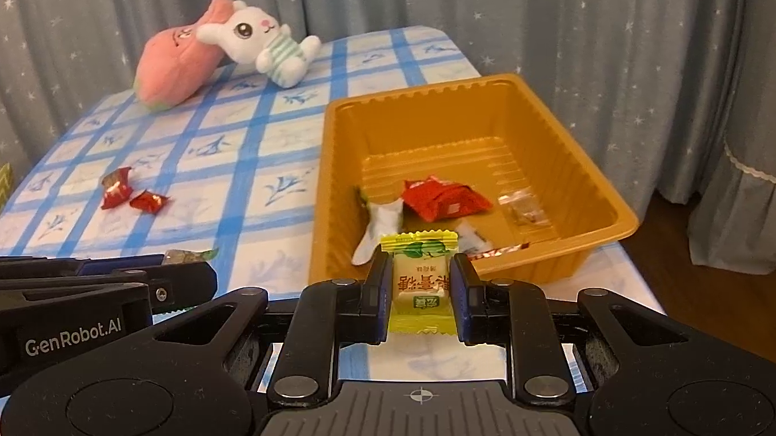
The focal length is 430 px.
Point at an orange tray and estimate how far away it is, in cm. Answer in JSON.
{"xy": [483, 133], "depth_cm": 47.9}
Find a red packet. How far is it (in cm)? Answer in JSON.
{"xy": [118, 190], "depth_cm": 43.6}
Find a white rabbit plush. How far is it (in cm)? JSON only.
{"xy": [251, 35], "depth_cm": 60.3}
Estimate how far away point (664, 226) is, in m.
1.310
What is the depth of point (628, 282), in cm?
29.1
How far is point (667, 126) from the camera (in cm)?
109.0
